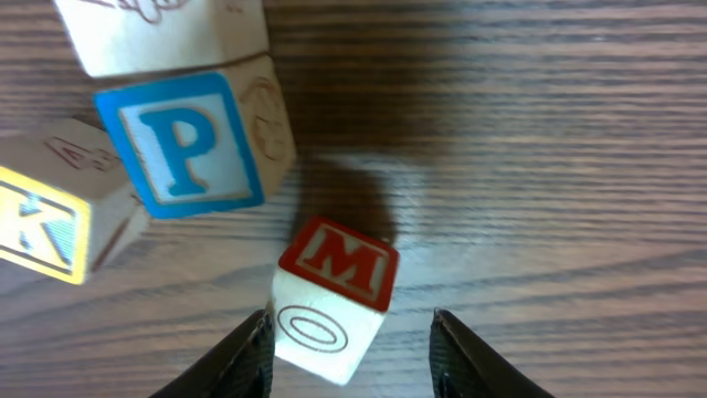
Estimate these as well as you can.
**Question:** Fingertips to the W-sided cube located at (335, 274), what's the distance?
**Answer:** 15 mm

